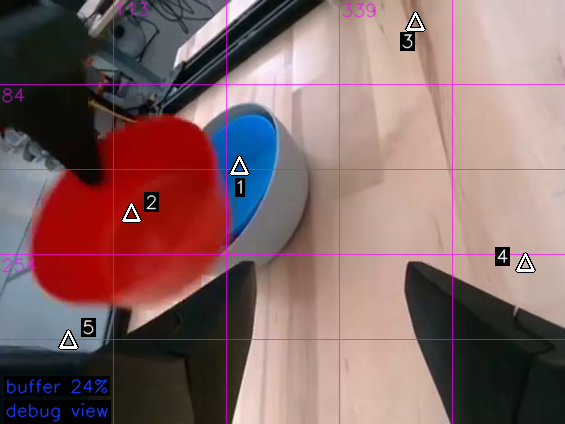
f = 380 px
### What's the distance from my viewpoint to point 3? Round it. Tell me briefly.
33 cm.

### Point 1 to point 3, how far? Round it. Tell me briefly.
20 cm or so.

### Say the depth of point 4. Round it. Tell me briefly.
About 20 cm from the camera.

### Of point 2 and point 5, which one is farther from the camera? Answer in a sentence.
It would be point 5.

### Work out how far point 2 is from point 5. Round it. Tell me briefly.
Straight line: 289 cm.

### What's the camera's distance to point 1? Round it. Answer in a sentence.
It's about 37 cm away.

